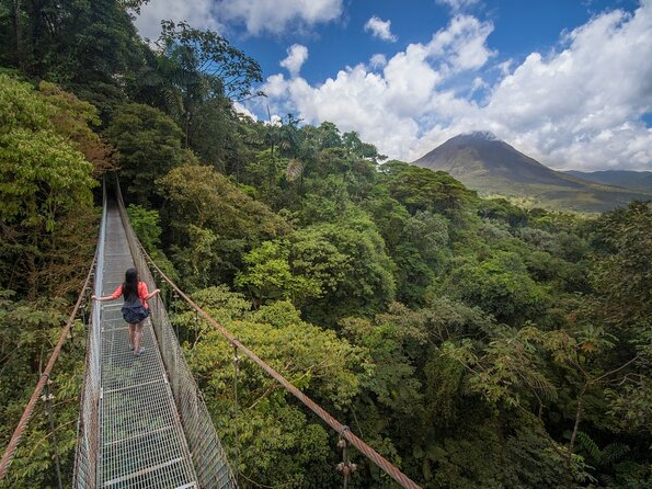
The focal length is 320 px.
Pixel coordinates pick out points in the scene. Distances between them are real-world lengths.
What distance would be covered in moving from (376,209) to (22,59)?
45.9ft

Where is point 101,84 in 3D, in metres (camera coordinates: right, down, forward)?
(-7.77, -5.51, 10.68)

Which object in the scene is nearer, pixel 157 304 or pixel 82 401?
pixel 82 401

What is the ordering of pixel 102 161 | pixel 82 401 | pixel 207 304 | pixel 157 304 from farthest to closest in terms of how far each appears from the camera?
pixel 102 161
pixel 207 304
pixel 157 304
pixel 82 401

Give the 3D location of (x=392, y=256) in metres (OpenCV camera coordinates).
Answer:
(2.91, 0.50, 14.14)

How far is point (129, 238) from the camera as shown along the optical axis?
6339mm

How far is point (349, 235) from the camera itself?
9574mm

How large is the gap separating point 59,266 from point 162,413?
4509 millimetres

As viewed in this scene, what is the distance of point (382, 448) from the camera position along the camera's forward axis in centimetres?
549

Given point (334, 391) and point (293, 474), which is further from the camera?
point (334, 391)

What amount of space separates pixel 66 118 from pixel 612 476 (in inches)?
509

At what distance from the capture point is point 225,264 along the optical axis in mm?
8658

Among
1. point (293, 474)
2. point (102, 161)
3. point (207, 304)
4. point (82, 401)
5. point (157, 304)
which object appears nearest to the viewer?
point (82, 401)

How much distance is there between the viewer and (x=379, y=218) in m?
15.1

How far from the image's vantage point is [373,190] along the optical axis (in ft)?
60.7

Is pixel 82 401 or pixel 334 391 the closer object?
pixel 82 401

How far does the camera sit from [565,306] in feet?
26.8

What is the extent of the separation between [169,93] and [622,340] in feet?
46.4

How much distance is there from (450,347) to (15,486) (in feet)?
19.8

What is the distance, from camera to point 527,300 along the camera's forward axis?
8.18 m

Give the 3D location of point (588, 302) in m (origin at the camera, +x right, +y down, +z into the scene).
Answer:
(4.67, 1.02, 5.91)

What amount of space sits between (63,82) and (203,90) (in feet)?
14.4

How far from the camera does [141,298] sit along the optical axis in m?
3.06
